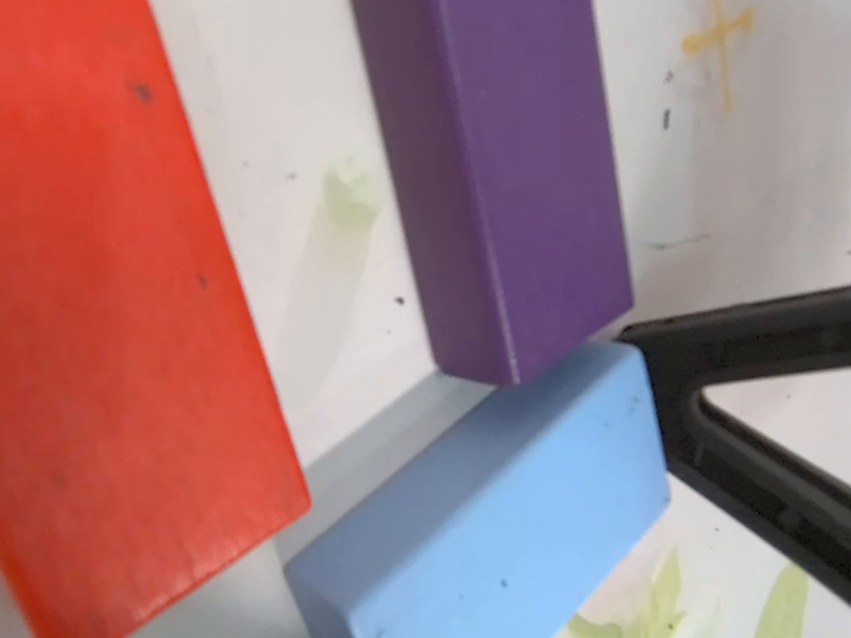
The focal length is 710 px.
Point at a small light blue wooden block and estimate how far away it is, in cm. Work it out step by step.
Pixel: (465, 561)
Endpoints: (428, 448), (569, 618)
Span in pixels = sqrt((569 - 428)^2 + (618 - 448)^2) = 221 px
Real span ≈ 3.0 cm
Distance = focal length * real span / span in pixels = 710 * 3.0 / 221 = 9.6 cm
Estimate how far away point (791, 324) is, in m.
0.100
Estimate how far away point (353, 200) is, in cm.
9.3
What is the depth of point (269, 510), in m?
0.073
